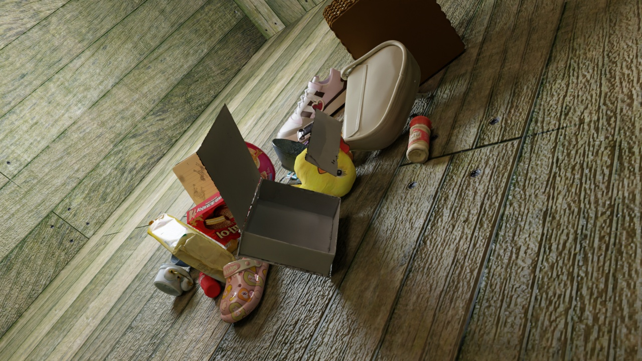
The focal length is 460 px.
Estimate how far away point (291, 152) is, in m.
1.145
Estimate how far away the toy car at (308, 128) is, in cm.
131.6
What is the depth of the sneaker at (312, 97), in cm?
137.5
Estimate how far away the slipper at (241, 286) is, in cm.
92.2
